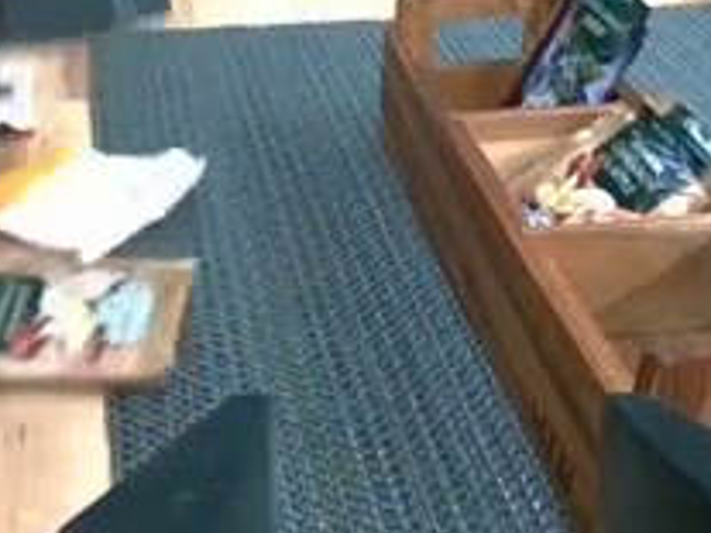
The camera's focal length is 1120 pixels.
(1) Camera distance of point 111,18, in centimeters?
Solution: 27.9 cm.
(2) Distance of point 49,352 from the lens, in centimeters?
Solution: 33.8 cm.
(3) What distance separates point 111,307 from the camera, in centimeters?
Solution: 36.0 cm.
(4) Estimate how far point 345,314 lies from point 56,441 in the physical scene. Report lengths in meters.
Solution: 0.103 m.
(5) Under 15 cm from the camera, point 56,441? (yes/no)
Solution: No.
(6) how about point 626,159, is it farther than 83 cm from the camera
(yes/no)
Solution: No.
